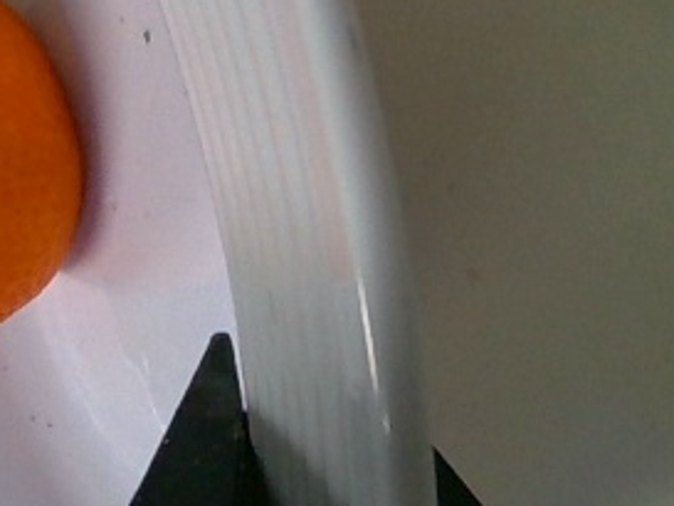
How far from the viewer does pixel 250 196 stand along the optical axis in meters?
0.07

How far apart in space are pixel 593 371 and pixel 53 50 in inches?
3.86

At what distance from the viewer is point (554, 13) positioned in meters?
0.10

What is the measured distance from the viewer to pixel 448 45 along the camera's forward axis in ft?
0.37

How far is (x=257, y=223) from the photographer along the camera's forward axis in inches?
2.84

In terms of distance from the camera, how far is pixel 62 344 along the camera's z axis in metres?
0.19

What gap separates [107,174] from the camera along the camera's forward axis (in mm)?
157

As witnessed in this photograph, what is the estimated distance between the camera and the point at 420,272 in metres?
0.13

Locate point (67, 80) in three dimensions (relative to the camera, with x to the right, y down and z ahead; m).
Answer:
(-0.045, -0.029, 0.158)

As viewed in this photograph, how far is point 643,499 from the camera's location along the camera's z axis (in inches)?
4.50

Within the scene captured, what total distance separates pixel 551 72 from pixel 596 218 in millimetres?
16

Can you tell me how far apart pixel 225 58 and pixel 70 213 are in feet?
0.32

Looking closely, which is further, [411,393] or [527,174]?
[527,174]

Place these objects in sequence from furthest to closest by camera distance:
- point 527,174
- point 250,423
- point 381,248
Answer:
point 527,174 → point 250,423 → point 381,248

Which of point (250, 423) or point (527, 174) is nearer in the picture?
point (250, 423)

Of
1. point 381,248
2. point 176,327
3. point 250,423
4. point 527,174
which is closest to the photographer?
point 381,248

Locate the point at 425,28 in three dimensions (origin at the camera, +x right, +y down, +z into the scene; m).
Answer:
(0.010, -0.026, 0.114)

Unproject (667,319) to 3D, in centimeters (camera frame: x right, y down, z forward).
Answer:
(3.2, 0.6, 10.5)

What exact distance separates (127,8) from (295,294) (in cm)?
8.3

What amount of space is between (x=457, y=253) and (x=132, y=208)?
5.8 cm

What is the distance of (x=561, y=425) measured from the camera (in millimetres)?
119

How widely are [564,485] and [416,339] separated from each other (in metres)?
0.07
